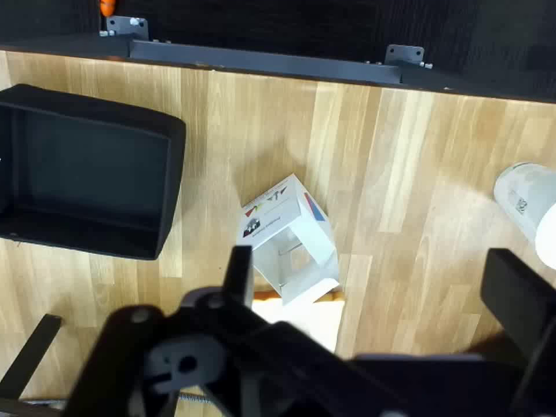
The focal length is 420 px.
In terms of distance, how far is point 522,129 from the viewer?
0.45 meters

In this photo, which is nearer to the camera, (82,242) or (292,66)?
(82,242)

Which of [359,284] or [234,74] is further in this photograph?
[359,284]

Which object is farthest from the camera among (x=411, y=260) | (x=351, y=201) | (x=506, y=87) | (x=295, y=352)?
(x=506, y=87)

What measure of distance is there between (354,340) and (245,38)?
0.82m

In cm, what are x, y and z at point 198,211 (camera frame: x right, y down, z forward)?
(-9.0, 0.4, 48.4)

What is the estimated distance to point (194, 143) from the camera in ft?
1.47

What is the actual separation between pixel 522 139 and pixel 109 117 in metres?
0.42

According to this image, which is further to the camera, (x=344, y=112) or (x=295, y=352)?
(x=344, y=112)

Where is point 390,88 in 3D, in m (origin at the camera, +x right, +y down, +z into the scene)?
(0.114, -0.121, 0.428)

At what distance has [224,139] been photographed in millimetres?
447

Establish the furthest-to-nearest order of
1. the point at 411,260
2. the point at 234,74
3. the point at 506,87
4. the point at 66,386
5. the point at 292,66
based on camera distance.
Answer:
the point at 506,87 > the point at 292,66 > the point at 66,386 > the point at 411,260 > the point at 234,74

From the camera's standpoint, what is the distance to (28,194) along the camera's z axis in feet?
1.49

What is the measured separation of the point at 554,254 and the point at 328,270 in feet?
0.70

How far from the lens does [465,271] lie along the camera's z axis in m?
0.53

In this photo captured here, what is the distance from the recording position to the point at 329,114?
438 millimetres

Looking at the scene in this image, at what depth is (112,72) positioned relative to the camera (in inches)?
16.42

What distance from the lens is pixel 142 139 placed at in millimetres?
434

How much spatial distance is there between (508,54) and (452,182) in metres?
0.85

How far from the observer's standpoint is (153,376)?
0.319 ft

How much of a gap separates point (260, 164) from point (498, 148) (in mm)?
260

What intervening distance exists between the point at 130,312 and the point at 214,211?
0.38 metres

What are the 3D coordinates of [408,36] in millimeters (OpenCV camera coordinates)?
(336, -444, 1090)
